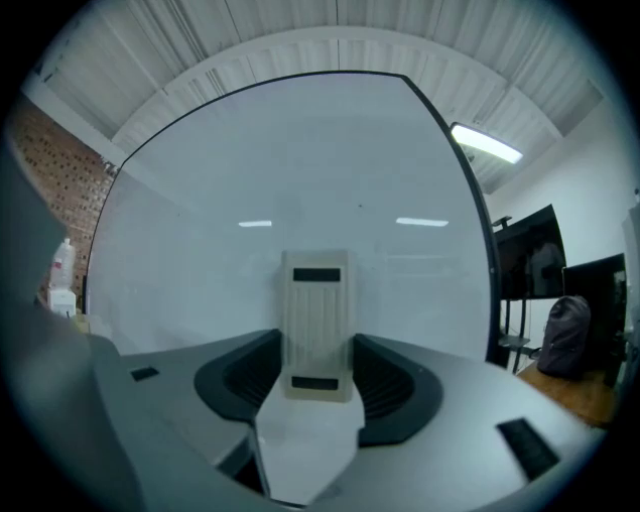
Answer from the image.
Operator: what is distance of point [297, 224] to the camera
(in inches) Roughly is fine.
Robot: Approximately 6 inches.
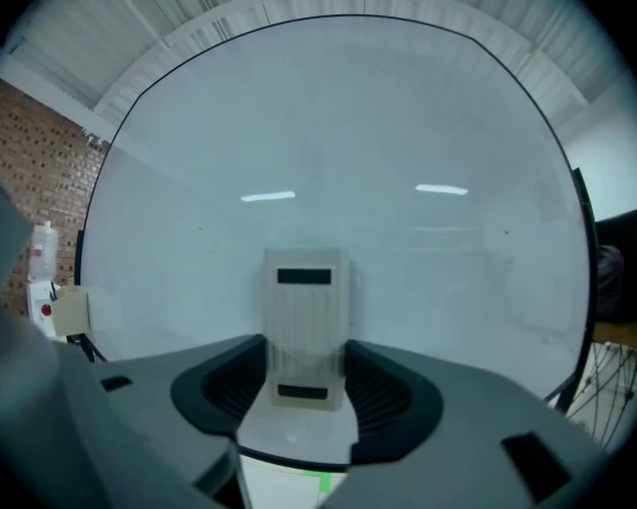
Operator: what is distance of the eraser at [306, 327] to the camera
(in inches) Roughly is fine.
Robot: Approximately 3 inches.
